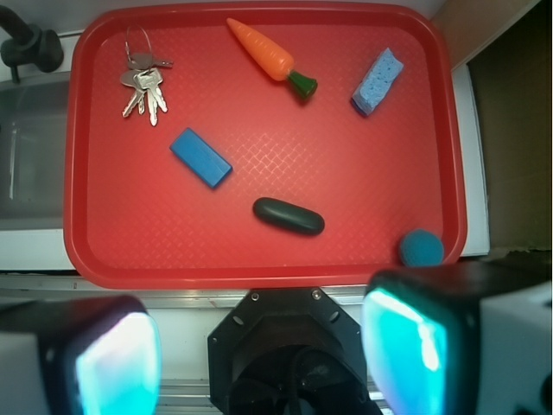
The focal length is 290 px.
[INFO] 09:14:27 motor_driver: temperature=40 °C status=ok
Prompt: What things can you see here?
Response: I can see a bunch of keys, a carrot, a light blue sponge-like block, a blue block, a dark oblong object, a round blue object, a tray and part of a sink.

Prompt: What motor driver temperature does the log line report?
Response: The log line reports a motor driver temperature of 40 °C.

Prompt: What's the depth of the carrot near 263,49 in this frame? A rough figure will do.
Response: 12 inches

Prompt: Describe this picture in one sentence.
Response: A red tray with a few small objects on it is seen from above, next to a sink, with parts of a gripper at the bottom of the view.

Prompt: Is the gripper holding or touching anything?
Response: No, it doesn't appear to be holding anything.

